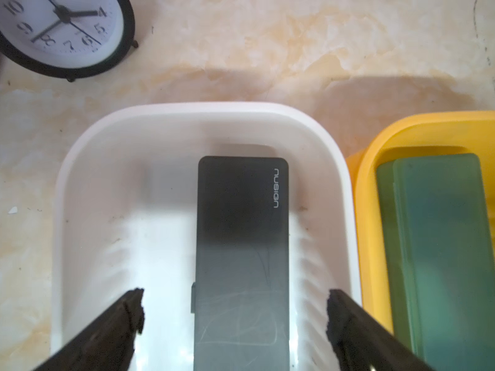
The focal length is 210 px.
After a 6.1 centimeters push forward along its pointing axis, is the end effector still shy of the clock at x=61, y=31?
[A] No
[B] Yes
B

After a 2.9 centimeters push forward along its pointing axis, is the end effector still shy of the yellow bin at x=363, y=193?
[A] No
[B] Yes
B

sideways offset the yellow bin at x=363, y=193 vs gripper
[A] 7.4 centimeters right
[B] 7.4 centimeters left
A

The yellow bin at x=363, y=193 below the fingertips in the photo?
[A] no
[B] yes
A

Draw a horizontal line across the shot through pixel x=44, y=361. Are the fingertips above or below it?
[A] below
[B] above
B

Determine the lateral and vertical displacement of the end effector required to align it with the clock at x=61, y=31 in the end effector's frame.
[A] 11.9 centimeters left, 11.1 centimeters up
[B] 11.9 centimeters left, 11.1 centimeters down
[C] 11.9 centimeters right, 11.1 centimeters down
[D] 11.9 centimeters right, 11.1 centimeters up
A

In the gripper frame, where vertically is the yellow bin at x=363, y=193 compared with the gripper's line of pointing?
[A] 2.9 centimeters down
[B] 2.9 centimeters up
B

